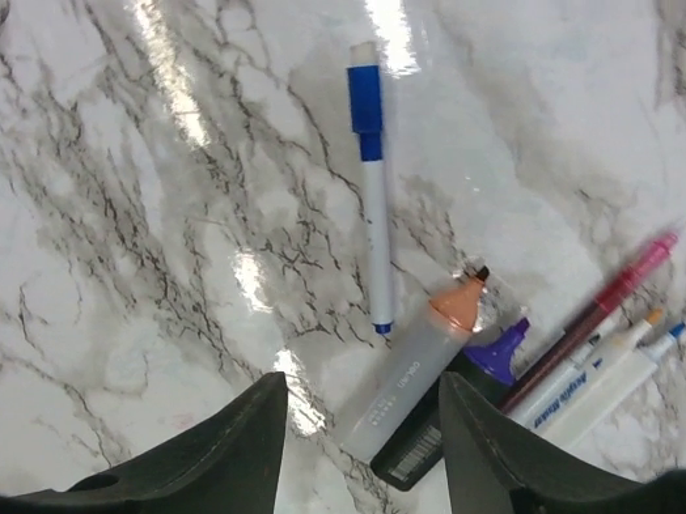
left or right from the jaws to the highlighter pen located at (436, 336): right
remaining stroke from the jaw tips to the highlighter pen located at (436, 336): 0.050 m
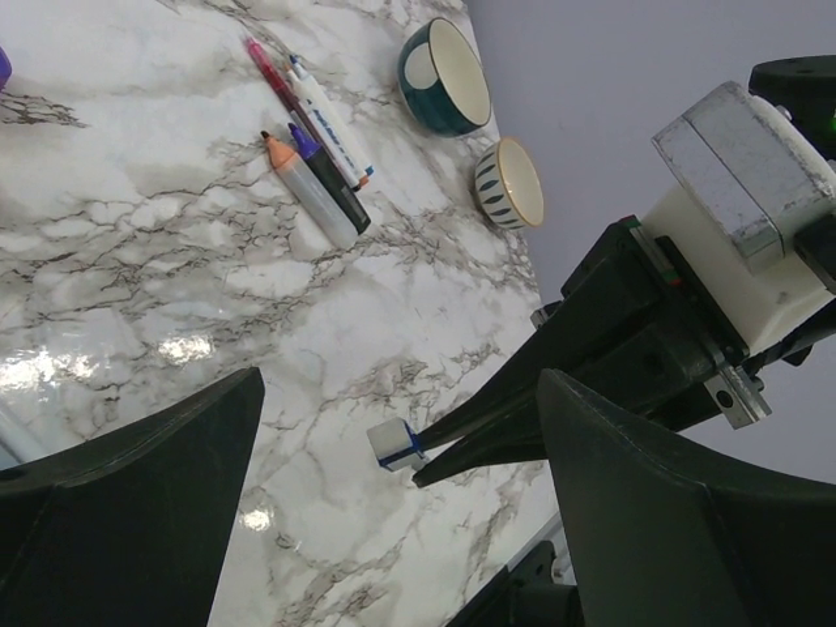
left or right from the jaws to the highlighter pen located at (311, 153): left
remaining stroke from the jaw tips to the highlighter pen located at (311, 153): 0.263 m
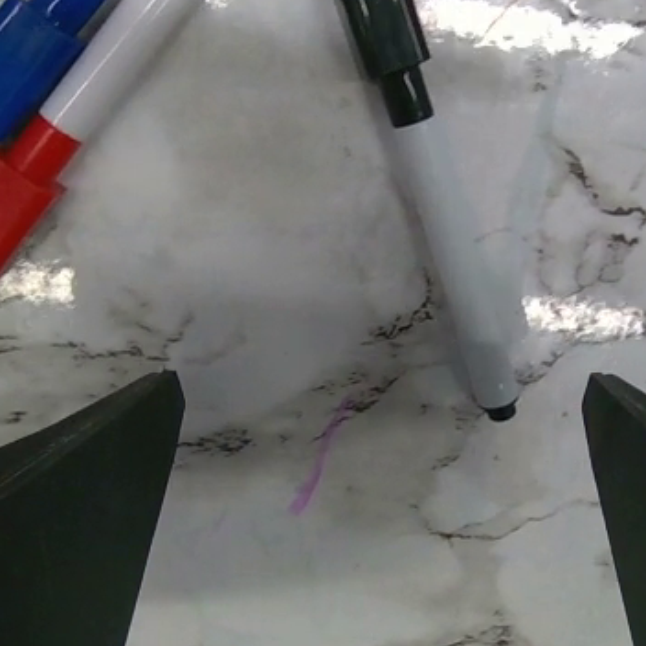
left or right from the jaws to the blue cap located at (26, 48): left
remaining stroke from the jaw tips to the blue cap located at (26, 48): 0.029 m
